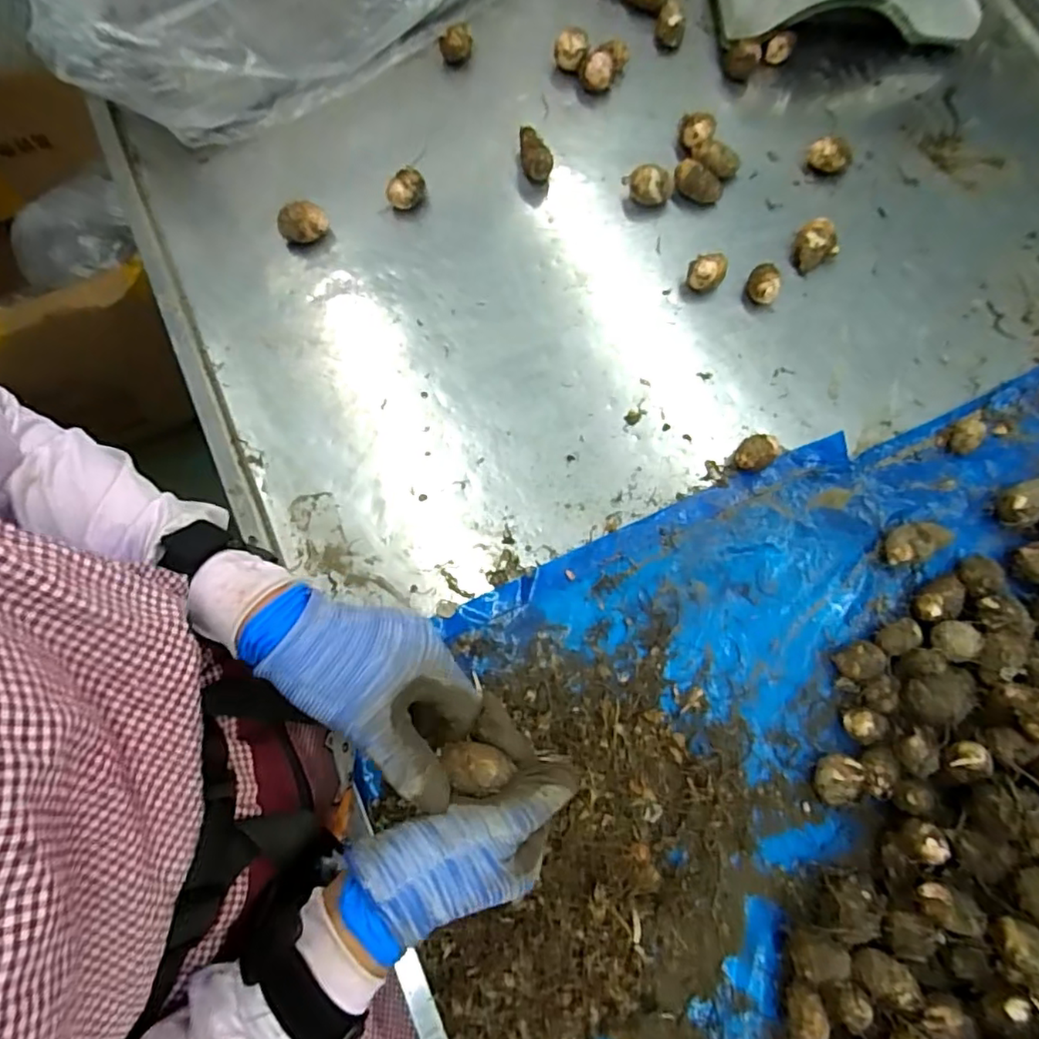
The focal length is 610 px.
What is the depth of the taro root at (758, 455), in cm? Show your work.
Endpoints: (732, 453), (780, 453)
Actual size ≈ 4.7 cm
Size in pixels = 780 − 732 = 48 px
Depth = focal length × actual size / size in pixels = 610 × 4.7 / 48 = 59.7 cm
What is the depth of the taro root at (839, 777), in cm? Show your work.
Endpoints: (812, 779), (867, 779)
Actual size ≈ 4.9 cm
Size in pixels = 867 − 812 = 55 px
Depth = focal length × actual size / size in pixels = 610 × 4.9 / 55 = 54.3 cm
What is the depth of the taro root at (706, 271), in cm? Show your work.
Endpoints: (686, 273), (726, 273)
Actual size ≈ 4.1 cm
Size in pixels = 726 − 686 = 40 px
Depth = focal length × actual size / size in pixels = 610 × 4.1 / 40 = 62.5 cm
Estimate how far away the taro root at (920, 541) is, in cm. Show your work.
Endpoints: (880, 546), (951, 539)
Actual size ≈ 6.8 cm
Size in pixels = √((951 − 880)² + (546 − 539)²) = 71 px
Depth = focal length × actual size / size in pixels = 610 × 6.8 / 71 = 58.4 cm
